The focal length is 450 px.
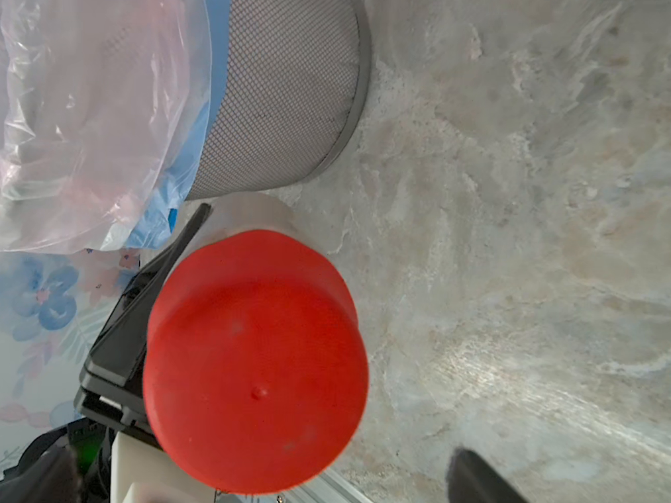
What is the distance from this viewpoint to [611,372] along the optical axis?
312 millimetres

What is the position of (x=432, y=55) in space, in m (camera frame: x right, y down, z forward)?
(0.073, -0.144, 0.354)

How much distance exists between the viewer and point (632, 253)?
29.6 cm

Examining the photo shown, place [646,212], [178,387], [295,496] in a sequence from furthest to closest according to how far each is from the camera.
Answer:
[295,496] > [646,212] > [178,387]

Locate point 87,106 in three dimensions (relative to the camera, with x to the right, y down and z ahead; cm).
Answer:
(-12.0, -6.5, 19.5)

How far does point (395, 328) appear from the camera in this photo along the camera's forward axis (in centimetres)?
40.8

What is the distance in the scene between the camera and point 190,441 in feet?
0.384

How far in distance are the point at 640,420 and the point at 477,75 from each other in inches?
9.01

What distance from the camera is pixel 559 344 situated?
32.8 cm

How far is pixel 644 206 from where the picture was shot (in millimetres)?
289

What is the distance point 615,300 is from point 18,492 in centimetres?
32.1

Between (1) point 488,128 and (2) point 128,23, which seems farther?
(1) point 488,128

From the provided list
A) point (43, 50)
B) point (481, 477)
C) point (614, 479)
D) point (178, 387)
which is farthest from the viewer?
point (614, 479)

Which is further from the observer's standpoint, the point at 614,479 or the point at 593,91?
the point at 614,479

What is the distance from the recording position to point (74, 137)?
197mm

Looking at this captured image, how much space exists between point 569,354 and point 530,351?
0.080 feet

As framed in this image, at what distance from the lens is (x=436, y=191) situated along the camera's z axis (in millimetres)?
367

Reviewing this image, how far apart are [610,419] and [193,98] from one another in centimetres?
31.6

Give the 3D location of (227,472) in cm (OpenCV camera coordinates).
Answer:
(-3.0, 5.5, 12.0)

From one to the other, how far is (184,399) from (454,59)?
0.313 metres

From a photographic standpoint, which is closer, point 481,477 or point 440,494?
point 481,477

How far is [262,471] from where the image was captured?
0.398 ft

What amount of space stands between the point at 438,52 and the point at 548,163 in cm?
11.2
